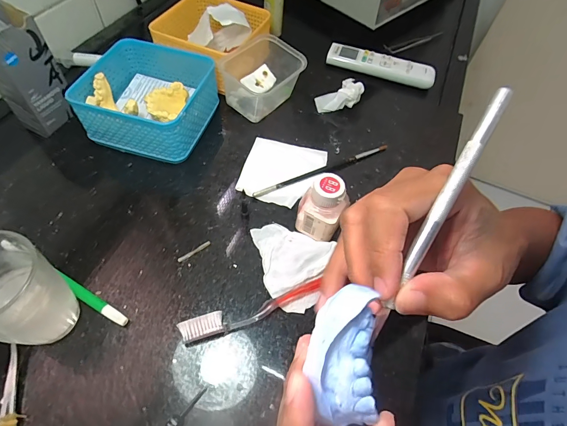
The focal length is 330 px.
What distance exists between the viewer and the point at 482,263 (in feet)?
0.546

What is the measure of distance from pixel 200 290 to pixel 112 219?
0.126 meters

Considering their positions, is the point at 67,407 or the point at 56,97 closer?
the point at 67,407

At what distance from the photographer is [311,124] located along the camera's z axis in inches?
17.67

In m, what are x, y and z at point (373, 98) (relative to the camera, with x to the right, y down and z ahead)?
(0.132, -0.167, 0.481)

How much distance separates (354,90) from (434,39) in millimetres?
301

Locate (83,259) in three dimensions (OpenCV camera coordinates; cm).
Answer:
(-19.4, 4.6, 31.8)

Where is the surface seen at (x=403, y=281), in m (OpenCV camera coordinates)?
(0.057, 0.033, 0.156)

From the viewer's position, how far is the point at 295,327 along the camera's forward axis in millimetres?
298

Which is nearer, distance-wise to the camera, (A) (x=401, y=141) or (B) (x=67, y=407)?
(B) (x=67, y=407)

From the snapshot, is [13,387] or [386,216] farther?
[13,387]

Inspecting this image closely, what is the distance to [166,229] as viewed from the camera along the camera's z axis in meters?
0.343

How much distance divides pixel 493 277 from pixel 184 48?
418 mm

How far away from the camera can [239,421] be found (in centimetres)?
25.6

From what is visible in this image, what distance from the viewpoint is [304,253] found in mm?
326

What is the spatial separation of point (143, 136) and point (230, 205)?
122 millimetres

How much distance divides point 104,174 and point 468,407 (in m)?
0.425

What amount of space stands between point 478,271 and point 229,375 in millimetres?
208

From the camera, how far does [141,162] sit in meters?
0.387

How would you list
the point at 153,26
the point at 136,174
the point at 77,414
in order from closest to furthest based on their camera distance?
the point at 77,414
the point at 136,174
the point at 153,26

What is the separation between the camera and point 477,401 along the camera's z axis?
10.49 inches

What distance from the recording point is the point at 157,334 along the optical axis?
0.286m

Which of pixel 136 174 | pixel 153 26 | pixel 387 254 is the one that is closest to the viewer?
pixel 387 254
